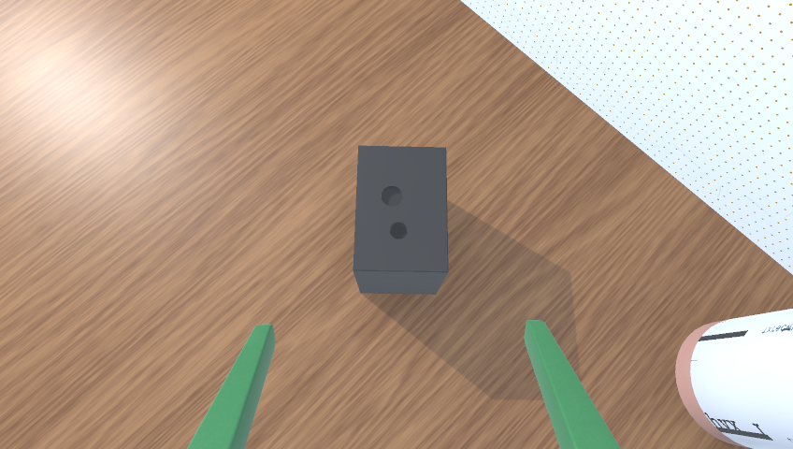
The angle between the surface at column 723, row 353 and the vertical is 0 deg.
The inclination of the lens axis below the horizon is 73 deg.
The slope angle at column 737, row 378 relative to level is 90 deg.
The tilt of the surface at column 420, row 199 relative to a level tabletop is 0 deg.
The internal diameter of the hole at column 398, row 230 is 1 cm.
